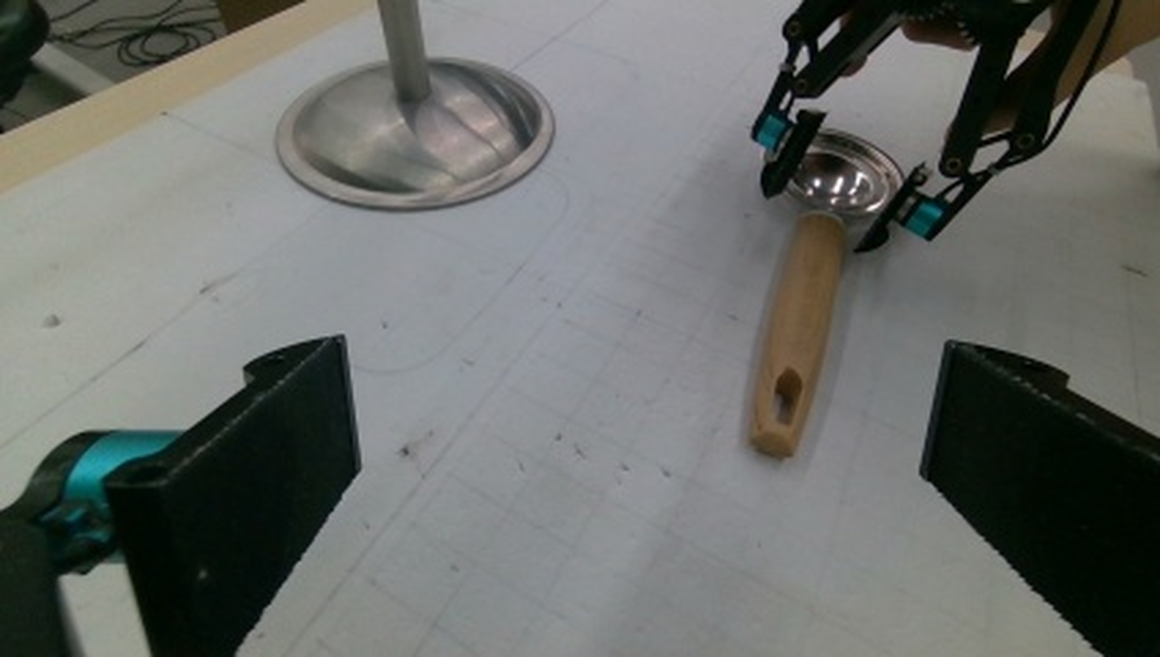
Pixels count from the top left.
Operator: the depth at the handle at column 794, row 321? Roughly is fine.
Robot: The handle at column 794, row 321 has a depth from the camera of 23cm.
Operator: Set the gripper width for the handle at column 794, row 321: how wide is it? Roughly is fine.
Robot: To fit around the handle at column 794, row 321, the fingers should spread 2cm.
